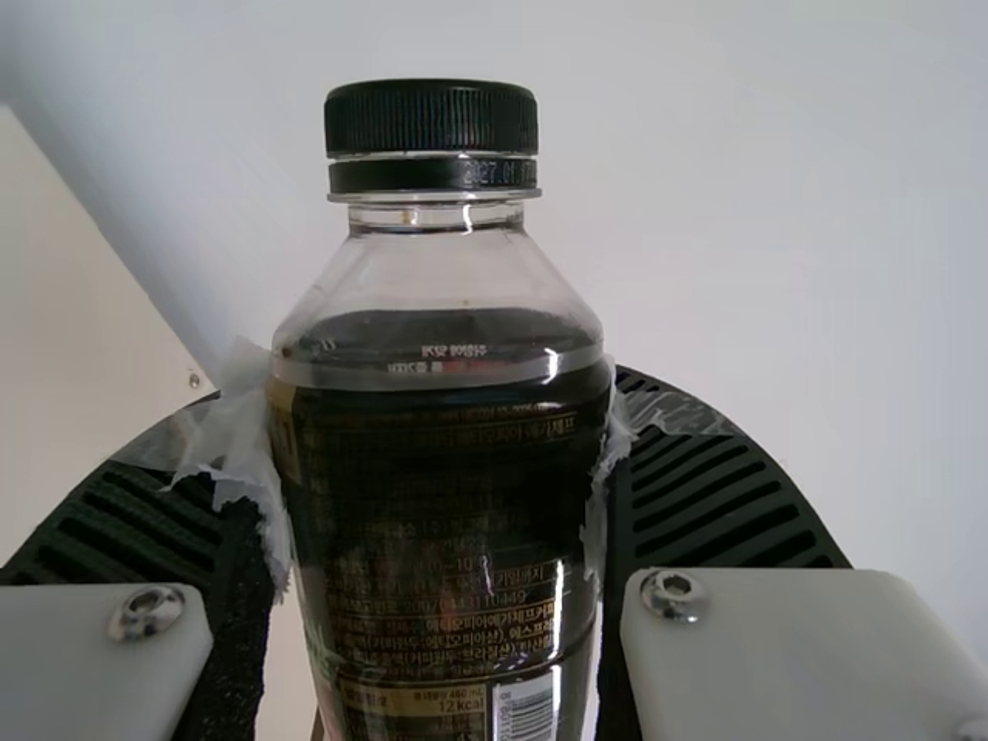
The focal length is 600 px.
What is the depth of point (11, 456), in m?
0.415
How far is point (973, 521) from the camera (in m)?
0.891
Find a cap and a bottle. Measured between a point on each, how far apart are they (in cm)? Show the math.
Cap: at (437, 135), depth ≈ 9.3 cm
Bottle: at (440, 385), depth ≈ 8.7 cm
Gap across the image ≈ 3.8 cm
Depth gap = 9.3 − 8.7 = 0.6 cm
Total distance = √(gap across the image² + depth gap²) = √(3.8² + 0.6²) = 3.8 cm
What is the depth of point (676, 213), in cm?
53.6
